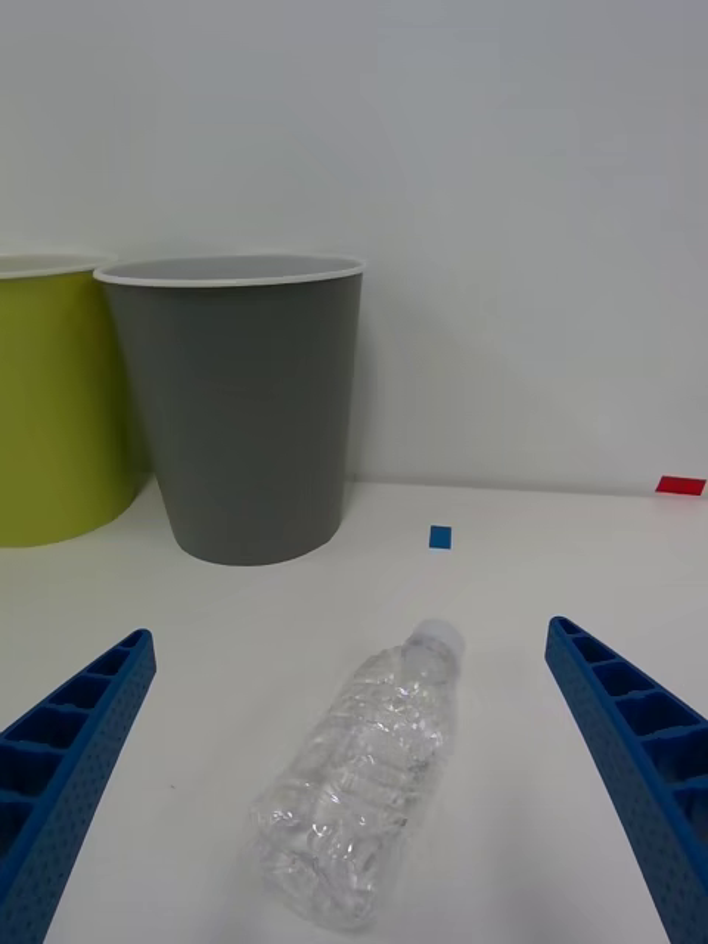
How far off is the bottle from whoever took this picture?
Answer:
22.8 cm
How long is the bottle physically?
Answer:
15.6 cm
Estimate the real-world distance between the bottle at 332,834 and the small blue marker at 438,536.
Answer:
32.4 cm
